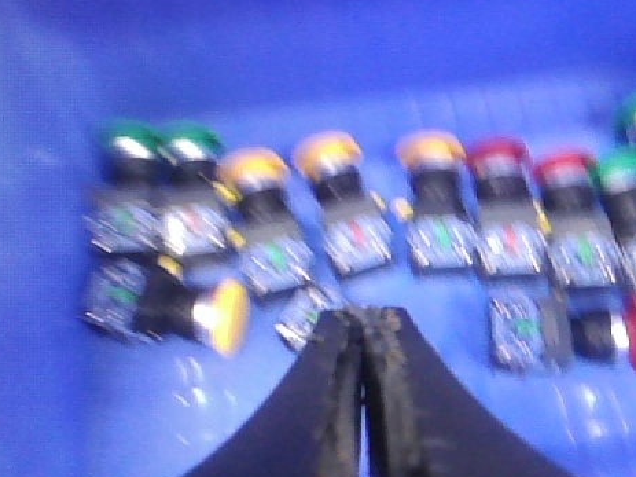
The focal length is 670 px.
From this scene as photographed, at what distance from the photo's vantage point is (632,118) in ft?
1.270

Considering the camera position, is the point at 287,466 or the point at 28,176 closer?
the point at 287,466

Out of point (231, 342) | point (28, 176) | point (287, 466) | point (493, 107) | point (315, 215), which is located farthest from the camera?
point (493, 107)

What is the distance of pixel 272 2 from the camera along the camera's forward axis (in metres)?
0.351

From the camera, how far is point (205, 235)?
37.1 centimetres

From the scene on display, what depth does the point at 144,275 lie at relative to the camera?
36.2 centimetres

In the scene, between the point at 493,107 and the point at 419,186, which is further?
the point at 493,107

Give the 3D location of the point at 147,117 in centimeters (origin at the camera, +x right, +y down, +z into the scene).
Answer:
(-10.4, -7.4, 41.8)

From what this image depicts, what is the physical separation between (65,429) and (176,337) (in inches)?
2.91

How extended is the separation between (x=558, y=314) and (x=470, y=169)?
98mm

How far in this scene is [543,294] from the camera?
1.168 ft

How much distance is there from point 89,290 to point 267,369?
0.103 m

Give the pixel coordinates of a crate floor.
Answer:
[44,452]

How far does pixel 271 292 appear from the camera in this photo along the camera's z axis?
0.361 m

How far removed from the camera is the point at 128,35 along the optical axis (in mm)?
360

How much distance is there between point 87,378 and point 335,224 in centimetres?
14.9

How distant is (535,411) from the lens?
1.154 ft

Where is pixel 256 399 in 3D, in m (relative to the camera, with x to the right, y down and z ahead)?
(-0.033, 0.086, 0.373)
